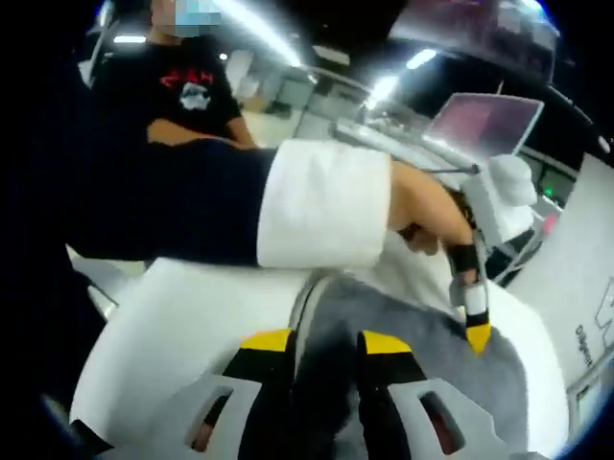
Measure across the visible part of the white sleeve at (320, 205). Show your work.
Actual size ≈ 8.1 cm
Endpoints: (262, 202), (387, 209)
Size in pixels = sqrt((387 - 262)^2 + (209 - 202)^2) = 125 px
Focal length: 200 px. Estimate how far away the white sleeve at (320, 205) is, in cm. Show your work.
Distance = focal length * actual size / size in pixels = 200 * 8.1 / 125 = 13.0 cm
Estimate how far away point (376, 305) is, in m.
0.168
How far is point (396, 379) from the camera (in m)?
0.065
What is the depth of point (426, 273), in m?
0.272
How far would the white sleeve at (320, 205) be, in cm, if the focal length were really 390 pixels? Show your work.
Distance = focal length * actual size / size in pixels = 390 * 8.1 / 125 = 25.3 cm
